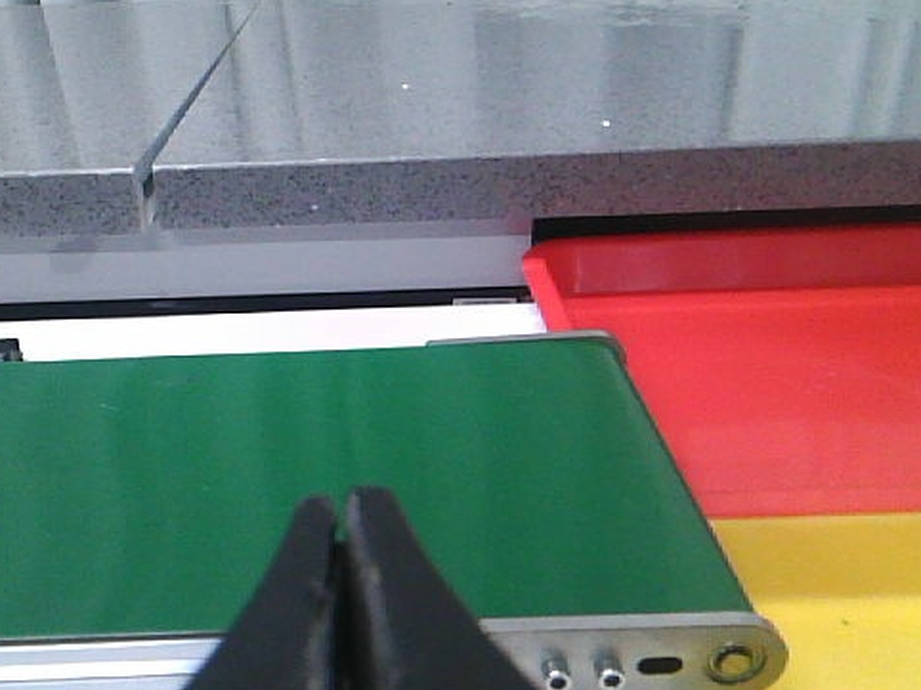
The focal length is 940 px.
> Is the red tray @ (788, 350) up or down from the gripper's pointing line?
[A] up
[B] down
[B]
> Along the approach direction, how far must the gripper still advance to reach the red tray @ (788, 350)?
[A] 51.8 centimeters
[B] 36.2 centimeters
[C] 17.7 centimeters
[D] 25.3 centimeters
[B]
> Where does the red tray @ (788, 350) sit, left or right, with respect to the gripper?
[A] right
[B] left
[A]
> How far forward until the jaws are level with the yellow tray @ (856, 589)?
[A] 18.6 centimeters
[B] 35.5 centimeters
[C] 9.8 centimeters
[A]
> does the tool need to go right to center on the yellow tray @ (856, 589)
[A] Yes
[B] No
[A]
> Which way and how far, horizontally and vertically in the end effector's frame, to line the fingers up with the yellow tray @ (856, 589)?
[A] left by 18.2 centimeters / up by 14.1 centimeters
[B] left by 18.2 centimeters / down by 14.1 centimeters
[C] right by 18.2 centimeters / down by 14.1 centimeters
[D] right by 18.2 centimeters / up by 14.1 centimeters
[C]
